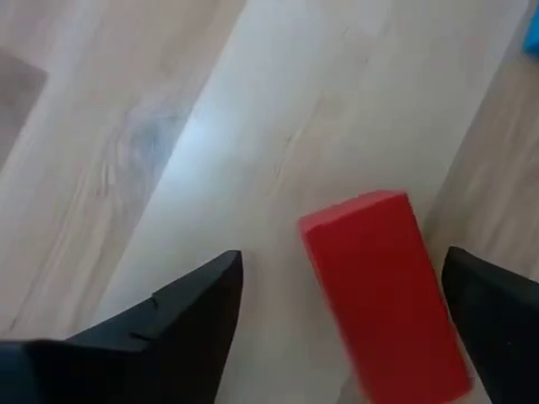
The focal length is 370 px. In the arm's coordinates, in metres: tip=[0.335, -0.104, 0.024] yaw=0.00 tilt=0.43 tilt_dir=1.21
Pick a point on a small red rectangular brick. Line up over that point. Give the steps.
Small red rectangular brick: at (385, 294)
Spot straight below the gripper: (341, 268)
Error right in the picture ≈ 0.009 m
Error up in the picture ≈ -0.005 m
Picture right, in the arm's axes = (cos(yaw), sin(yaw)) = (cos(0.00), sin(0.00)) = (1.000, 0.000)
Picture up, in the arm's axes = (-sin(yaw), cos(yaw)) = (0.000, 1.000)
Move = error right × picture right + error up × picture up = 0.009 × (1.000, 0.000) + (-0.005) × (0.000, 1.000) = (0.009, -0.005) m
New position = tip + move = (0.335, -0.104) + (0.009, -0.005) = (0.344, -0.109) m
Distance to move = √(0.009² + (-0.005)²) = 0.010 m
Lined up before the move (within 0.02 m)? 0.010 < 0.02, so yes
